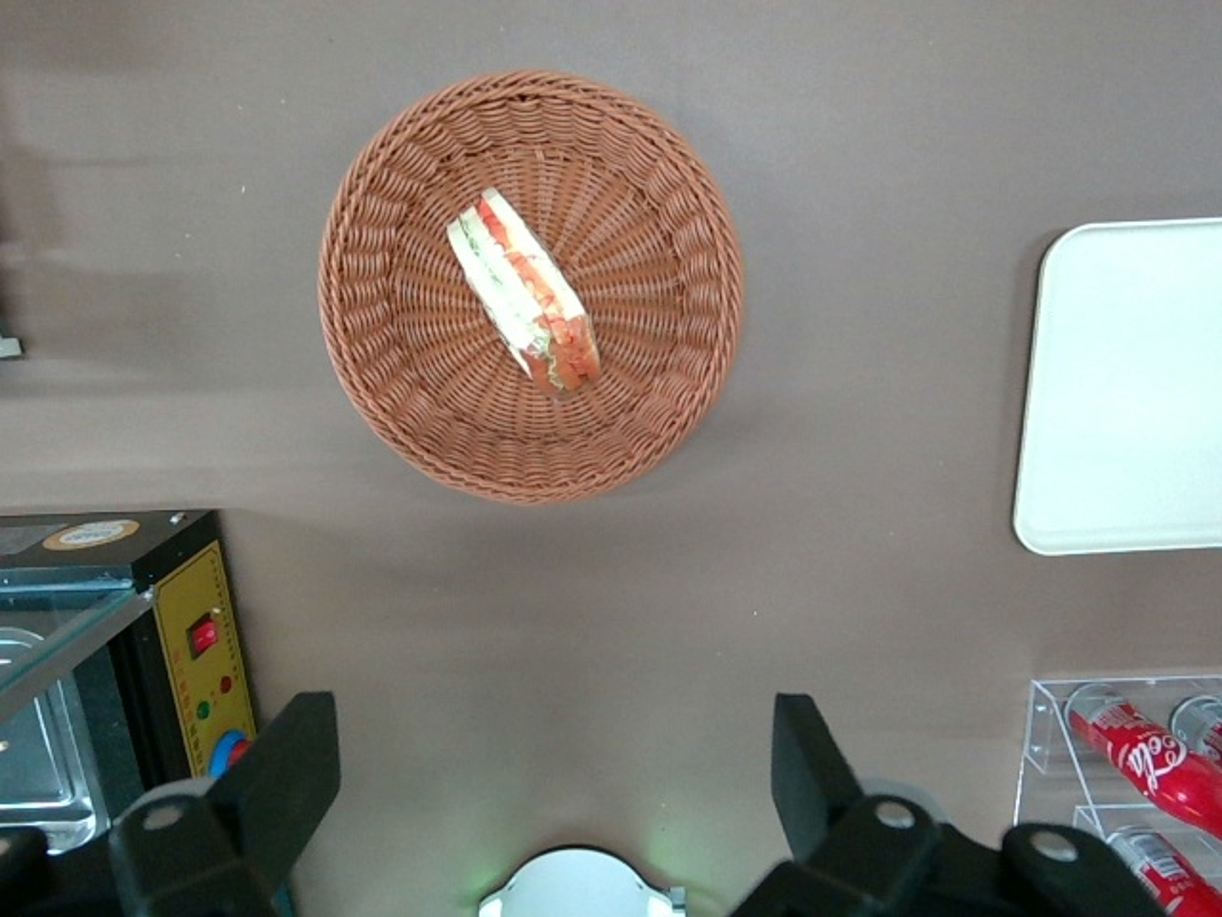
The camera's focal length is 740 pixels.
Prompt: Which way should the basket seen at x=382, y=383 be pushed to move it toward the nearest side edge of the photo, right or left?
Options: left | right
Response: left

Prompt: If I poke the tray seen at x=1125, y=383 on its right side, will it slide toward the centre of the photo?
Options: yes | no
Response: yes

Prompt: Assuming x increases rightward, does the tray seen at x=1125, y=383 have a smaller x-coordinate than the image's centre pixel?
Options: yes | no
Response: no

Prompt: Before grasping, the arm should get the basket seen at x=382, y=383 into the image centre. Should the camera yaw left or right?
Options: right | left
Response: left

